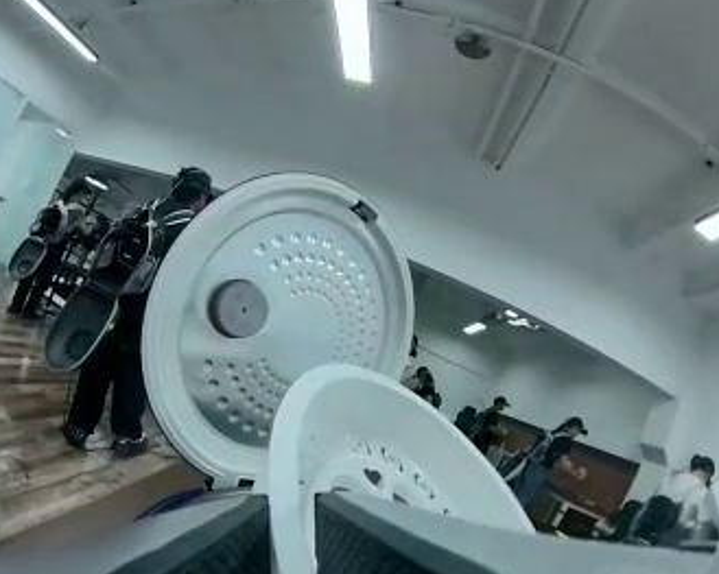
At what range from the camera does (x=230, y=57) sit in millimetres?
3259

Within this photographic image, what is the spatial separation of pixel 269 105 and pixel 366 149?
1.27m

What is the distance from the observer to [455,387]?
5.49 meters

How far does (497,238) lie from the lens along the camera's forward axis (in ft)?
9.99

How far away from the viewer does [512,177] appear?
3.17 meters

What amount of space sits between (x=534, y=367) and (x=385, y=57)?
16.755ft

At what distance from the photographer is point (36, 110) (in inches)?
117.99

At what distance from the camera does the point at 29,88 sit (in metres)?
2.70

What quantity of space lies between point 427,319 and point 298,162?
3560 mm

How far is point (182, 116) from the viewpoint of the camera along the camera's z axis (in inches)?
141.04

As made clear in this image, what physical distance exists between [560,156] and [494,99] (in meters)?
0.75

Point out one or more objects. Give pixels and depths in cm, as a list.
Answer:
- lid [276, 315]: 24.9 cm

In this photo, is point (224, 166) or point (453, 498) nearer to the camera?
point (453, 498)

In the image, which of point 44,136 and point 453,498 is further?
point 44,136

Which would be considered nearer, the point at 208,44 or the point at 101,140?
the point at 208,44

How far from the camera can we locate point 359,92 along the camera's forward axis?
127.05 inches

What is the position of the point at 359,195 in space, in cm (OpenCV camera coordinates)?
(0.1, -7.8, 28.1)

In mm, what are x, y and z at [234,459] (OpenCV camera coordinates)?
(-94, 136, 223)
